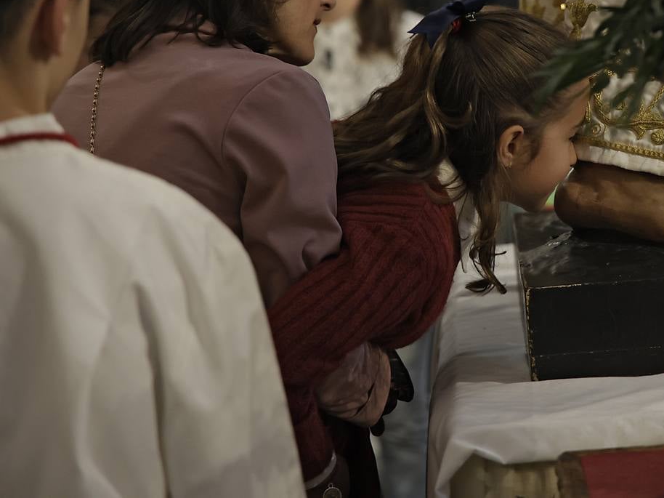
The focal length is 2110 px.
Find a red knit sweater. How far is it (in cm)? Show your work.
Pixel: (362, 296)
Opposite edges: (304, 475), (427, 187)
Size in pixels = √((427 − 304)² + (475 − 187)²) = 313 px
Physical size ≈ 31.6 cm
Distance = focal length × physical size / size in pixels = 2110 × 31.6 / 313 = 213.0 cm
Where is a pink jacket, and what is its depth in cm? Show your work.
Pixel: (224, 144)
Opposite edges: (88, 65), (339, 226)
Size in pixels = √((339 − 88)² + (226 − 65)²) = 298 px
Physical size ≈ 29.9 cm
Distance = focal length × physical size / size in pixels = 2110 × 29.9 / 298 = 211.7 cm
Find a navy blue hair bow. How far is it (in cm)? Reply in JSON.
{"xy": [450, 17], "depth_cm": 231.8}
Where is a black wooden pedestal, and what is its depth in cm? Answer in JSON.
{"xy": [657, 310], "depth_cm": 219.6}
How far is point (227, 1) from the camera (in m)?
2.197
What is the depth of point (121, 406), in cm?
168.0
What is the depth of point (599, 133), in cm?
234.2
